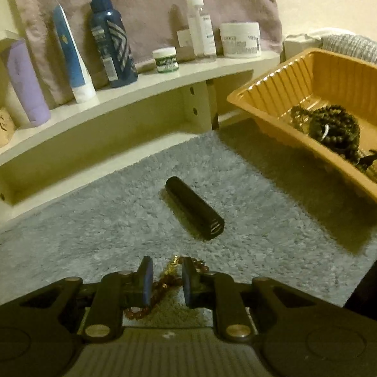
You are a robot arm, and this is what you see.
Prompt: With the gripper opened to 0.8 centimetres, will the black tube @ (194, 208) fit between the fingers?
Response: no

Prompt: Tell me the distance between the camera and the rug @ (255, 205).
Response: The rug @ (255, 205) is at a depth of 21.5 centimetres.

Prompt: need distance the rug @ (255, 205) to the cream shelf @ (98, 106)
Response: The estimated distance from the cream shelf @ (98, 106) to the rug @ (255, 205) is 19.7 centimetres.

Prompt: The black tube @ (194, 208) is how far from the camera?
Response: Looking through the camera, the black tube @ (194, 208) is about 21.1 centimetres away.

